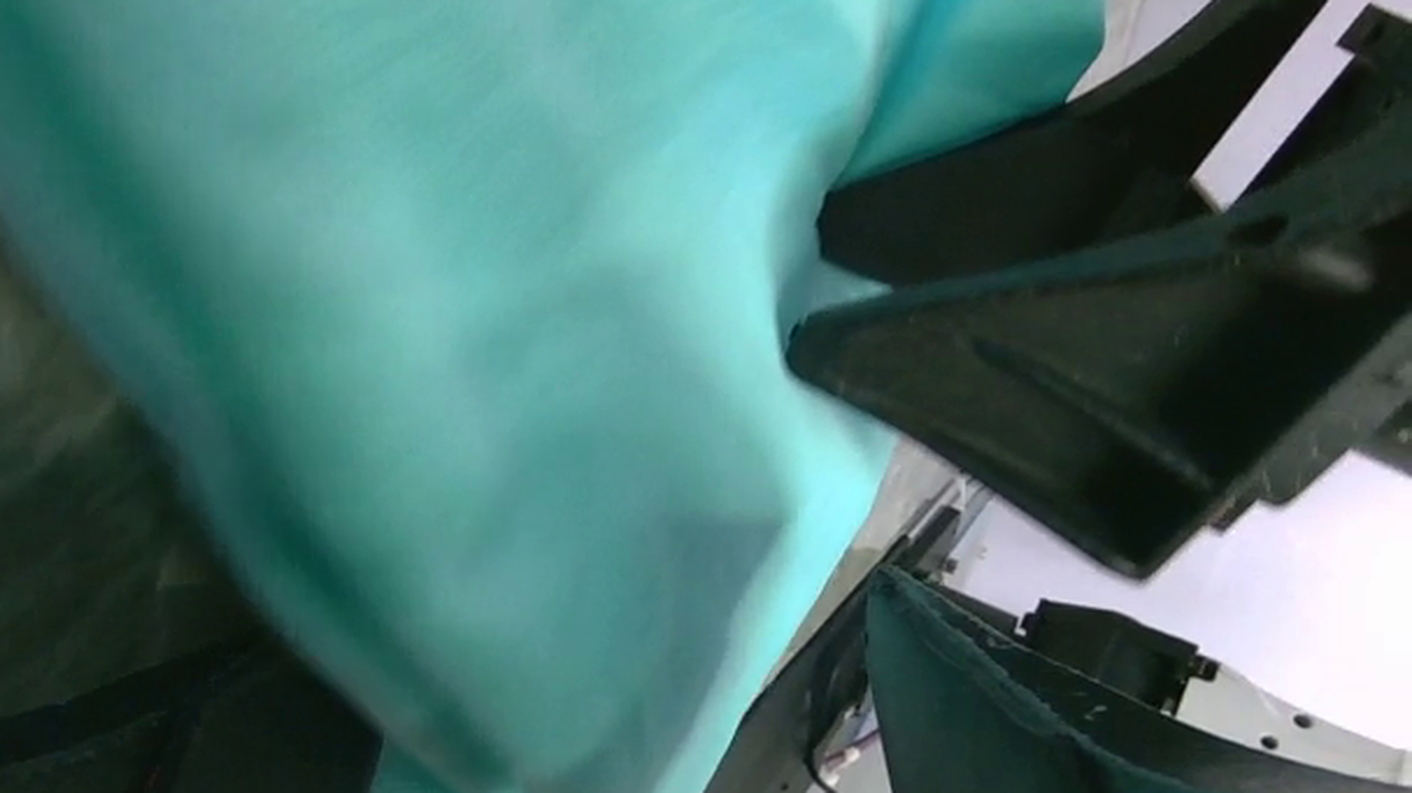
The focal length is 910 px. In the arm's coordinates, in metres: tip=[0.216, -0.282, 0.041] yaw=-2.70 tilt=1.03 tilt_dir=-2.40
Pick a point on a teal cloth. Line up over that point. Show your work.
Teal cloth: pixel (422, 208)
Spot straight below the gripper: (473, 514)
Offset right in the picture ≈ -0.016 m
Offset up in the picture ≈ 0.064 m
Picture right, in the arm's axes = (cos(yaw), sin(yaw)) = (cos(-2.70), sin(-2.70)) = (-0.904, -0.427)
Picture up, in the arm's axes = (-sin(yaw), cos(yaw)) = (0.427, -0.904)
Move = offset right * picture right + offset up * picture up = -0.016 * (-0.904, -0.427) + 0.064 * (0.427, -0.904) = (0.042, -0.051) m
Target = tip + move = (0.216, -0.282) + (0.042, -0.051) = (0.258, -0.333) m
Length of the move = sqrt(0.042^2 + (-0.051)^2) = 0.066 m
Lined up before the move (within 0.02 m)? 0.066 >= 0.02, so no
